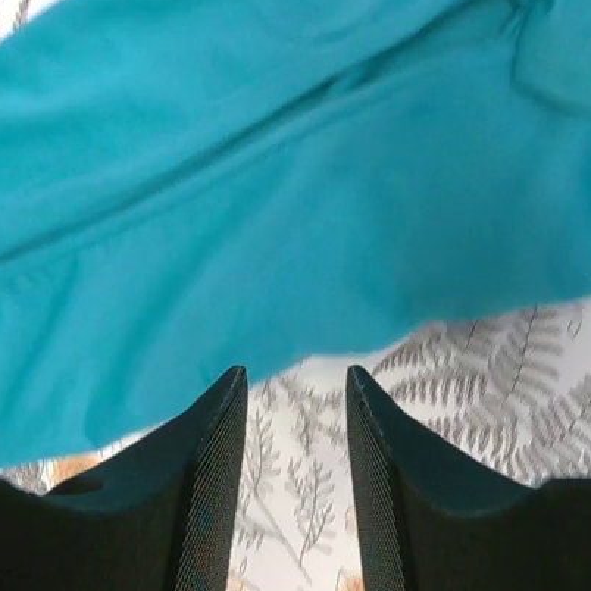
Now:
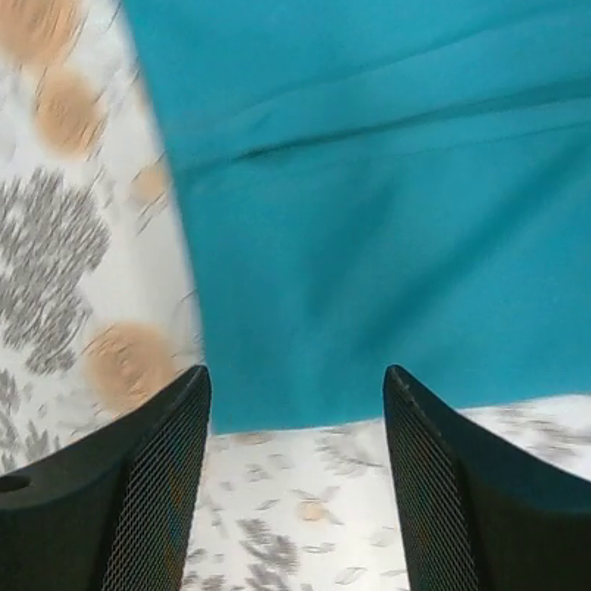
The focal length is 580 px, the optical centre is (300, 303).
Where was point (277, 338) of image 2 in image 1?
hidden
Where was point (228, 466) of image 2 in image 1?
hidden
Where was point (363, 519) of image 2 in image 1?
[276, 584]
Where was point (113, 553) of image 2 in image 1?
on the gripper
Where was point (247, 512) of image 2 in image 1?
out of view
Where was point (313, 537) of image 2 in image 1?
out of view
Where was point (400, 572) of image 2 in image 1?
out of view
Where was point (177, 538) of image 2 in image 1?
on the gripper
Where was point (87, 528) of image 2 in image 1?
on the gripper
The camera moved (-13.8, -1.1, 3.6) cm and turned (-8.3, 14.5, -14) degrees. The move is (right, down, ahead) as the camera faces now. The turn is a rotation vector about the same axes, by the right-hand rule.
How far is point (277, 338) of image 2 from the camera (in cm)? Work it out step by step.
Match in image 1: hidden, so can't triangulate
Estimated depth ≈ 22.8 cm
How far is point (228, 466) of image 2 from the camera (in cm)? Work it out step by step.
Match in image 1: hidden, so can't triangulate
Estimated depth ≈ 24.8 cm
